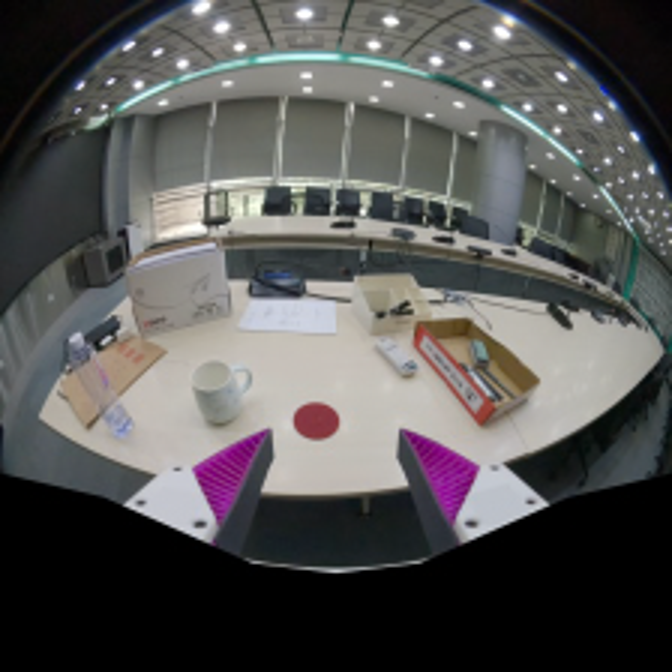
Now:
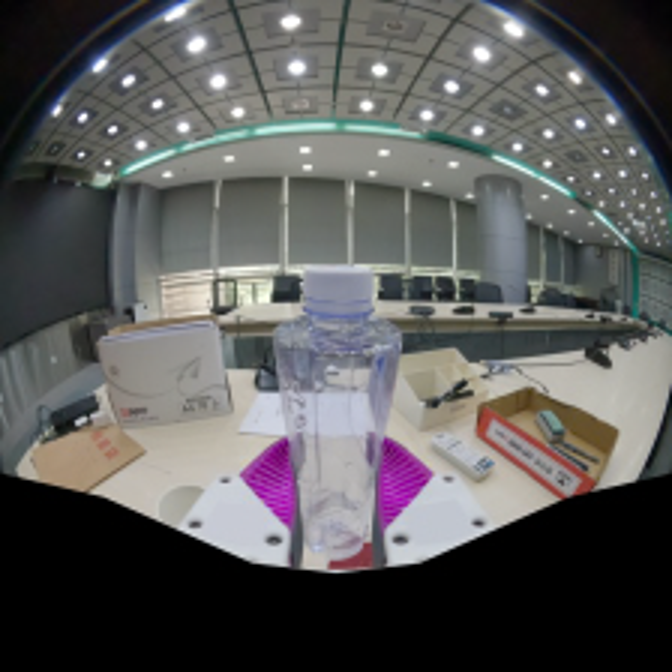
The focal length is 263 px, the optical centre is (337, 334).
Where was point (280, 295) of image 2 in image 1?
[271, 206]
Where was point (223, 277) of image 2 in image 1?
[215, 190]
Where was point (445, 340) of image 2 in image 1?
[421, 263]
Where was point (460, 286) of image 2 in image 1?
[452, 213]
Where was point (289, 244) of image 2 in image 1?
[283, 158]
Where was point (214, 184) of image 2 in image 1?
[210, 105]
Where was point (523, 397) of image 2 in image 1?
[460, 325]
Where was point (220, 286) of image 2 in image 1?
[212, 199]
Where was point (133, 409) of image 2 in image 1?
[154, 320]
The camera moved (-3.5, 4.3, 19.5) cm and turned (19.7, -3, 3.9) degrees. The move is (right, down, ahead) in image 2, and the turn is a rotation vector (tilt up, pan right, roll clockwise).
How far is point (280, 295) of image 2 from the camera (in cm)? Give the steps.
In image 1: (271, 206)
Lens distortion: too large to triangulate
Depth: about 451.1 cm
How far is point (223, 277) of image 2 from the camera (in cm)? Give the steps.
In image 1: (215, 190)
Lens distortion: too large to triangulate
Depth: about 467.9 cm
